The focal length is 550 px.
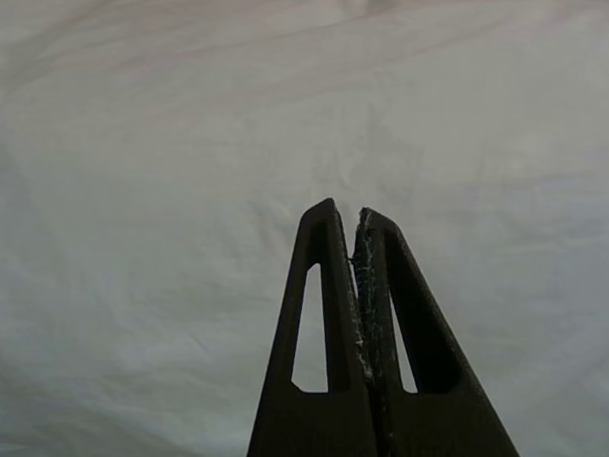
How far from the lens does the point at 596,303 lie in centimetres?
33.1

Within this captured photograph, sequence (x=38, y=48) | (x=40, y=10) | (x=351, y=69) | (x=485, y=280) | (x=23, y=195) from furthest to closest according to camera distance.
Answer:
(x=40, y=10) → (x=38, y=48) → (x=351, y=69) → (x=23, y=195) → (x=485, y=280)

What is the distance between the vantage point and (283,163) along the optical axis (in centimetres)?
37.4

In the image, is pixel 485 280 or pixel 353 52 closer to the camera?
pixel 485 280

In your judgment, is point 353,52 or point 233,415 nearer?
point 233,415

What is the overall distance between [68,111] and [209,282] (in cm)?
18.3

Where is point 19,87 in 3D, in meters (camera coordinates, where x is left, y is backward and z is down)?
(0.230, -0.449, -0.113)

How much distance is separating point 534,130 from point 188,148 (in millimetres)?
241

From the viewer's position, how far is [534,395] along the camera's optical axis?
1.068 ft

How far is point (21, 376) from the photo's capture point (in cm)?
36.6

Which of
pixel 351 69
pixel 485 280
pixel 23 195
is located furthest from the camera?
pixel 351 69

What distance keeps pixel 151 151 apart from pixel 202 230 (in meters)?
0.073

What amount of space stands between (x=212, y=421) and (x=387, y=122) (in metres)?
0.241

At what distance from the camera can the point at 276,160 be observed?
1.231ft

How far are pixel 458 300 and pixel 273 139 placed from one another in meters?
0.165

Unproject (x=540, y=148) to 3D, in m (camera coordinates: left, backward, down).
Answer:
(-0.162, -0.375, -0.054)

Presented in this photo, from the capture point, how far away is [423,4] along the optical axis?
0.494 meters

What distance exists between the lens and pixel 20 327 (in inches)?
14.24

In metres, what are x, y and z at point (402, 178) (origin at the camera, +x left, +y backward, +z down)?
(-0.066, -0.370, -0.033)

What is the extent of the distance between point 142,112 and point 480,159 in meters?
0.244

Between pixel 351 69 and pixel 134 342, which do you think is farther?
pixel 351 69

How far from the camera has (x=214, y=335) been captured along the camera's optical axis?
348 millimetres

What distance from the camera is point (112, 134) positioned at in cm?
39.3
